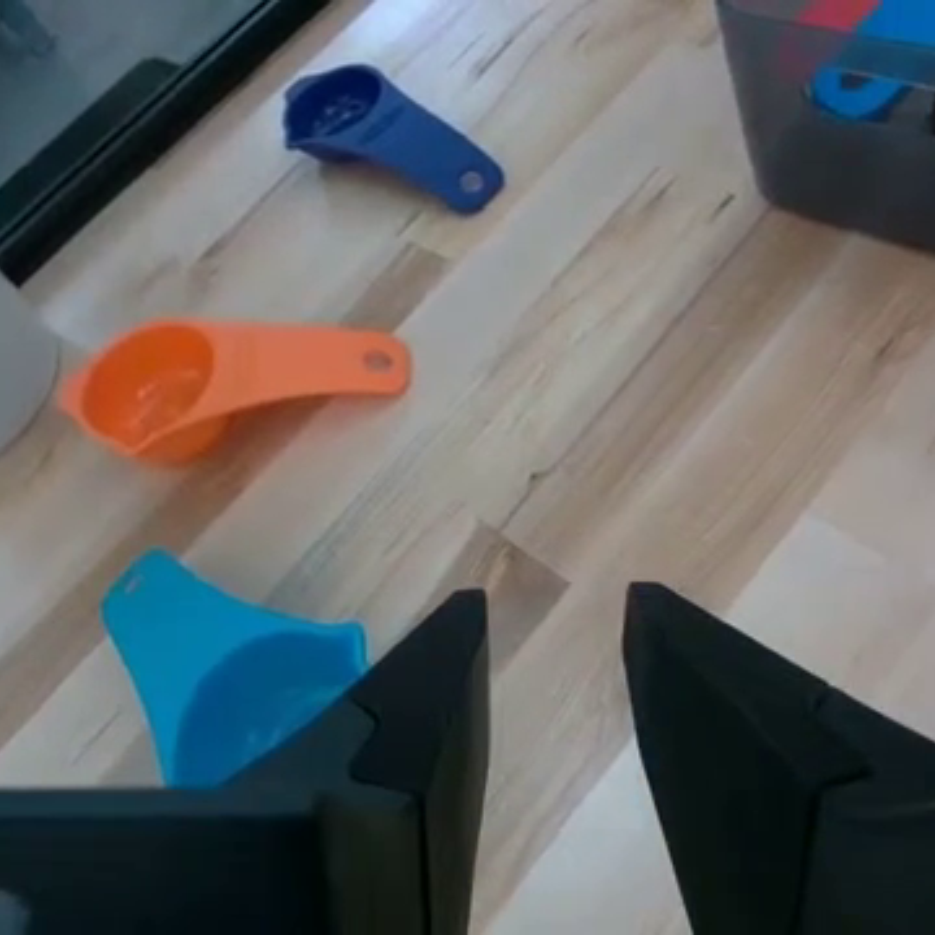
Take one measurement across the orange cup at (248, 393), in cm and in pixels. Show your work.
True span ≈ 13.8 cm
Edge pixels: (61, 393), (398, 393)
Apparent span = 398 − 61 = 337 px
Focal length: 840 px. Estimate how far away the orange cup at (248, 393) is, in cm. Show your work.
Distance from the camera = focal length × true span / apparent span = 840 × 13.8 / 337 = 34.4 cm
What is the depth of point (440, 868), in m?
0.066
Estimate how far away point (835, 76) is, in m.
0.241
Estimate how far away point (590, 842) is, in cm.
22.6
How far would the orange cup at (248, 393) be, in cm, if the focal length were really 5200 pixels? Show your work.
Distance from the camera = focal length × true span / apparent span = 5200 × 13.8 / 337 = 212.9 cm
